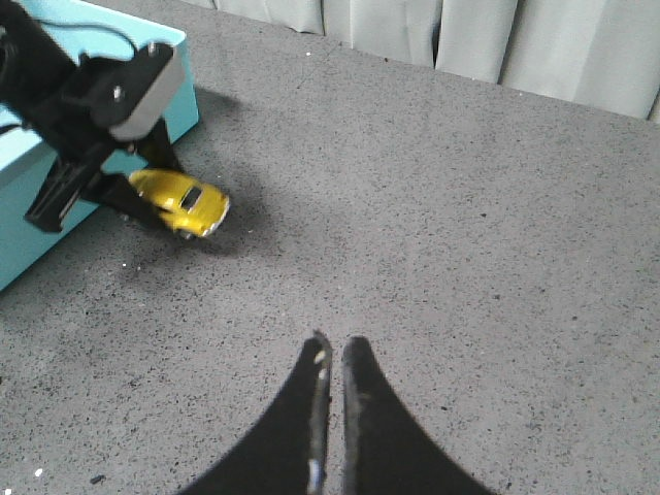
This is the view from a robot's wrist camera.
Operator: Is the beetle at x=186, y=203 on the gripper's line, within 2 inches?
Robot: no
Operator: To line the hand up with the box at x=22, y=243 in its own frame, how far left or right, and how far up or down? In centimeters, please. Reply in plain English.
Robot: The sideways and vertical offset from the gripper's axis to the box at x=22, y=243 is 26.2 centimeters to the left and 8.7 centimeters down.
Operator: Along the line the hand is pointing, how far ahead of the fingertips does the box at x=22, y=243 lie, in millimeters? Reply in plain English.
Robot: The box at x=22, y=243 lies ahead of the gripper tips, along the gripper axis, by 309 millimeters.
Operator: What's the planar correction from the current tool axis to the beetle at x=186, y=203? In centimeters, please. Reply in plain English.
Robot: The in-plane displacement from the gripper axis to the beetle at x=186, y=203 amounts to 11.7 centimeters to the left and 4.9 centimeters down.
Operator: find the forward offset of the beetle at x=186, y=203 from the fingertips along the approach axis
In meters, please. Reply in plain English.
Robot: The forward offset of the beetle at x=186, y=203 from the gripper's fingertips along the approach axis is 0.301 meters.
